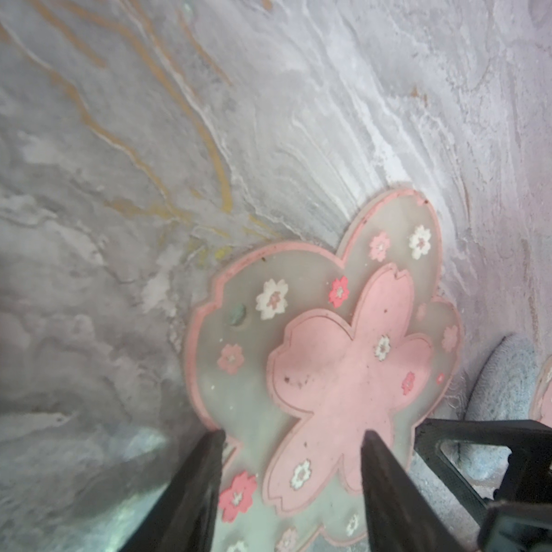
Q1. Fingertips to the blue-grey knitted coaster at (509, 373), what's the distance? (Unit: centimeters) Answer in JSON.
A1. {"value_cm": 20.2}

